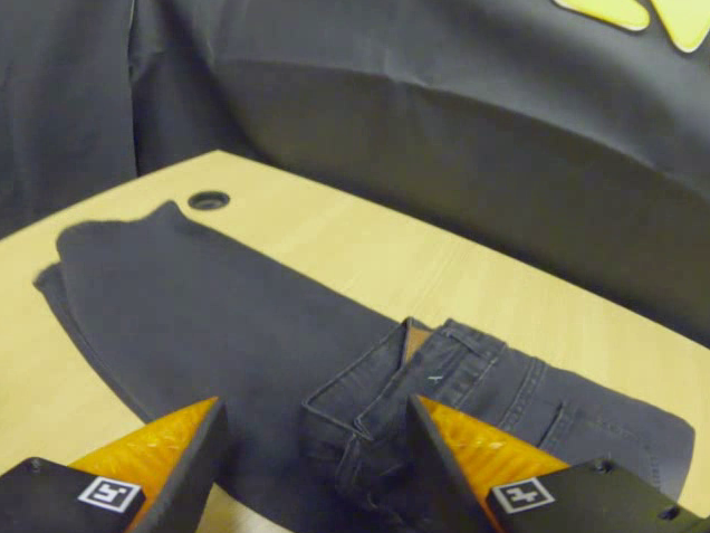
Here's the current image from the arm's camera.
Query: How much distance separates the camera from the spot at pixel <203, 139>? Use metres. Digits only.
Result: 0.577
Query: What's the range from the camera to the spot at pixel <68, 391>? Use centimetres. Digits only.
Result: 18.0
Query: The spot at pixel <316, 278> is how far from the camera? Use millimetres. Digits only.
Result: 343
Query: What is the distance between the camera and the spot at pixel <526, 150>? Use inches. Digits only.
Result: 14.3
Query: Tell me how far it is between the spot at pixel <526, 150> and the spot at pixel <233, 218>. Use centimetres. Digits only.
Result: 36.2
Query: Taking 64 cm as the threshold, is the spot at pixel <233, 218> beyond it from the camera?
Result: no
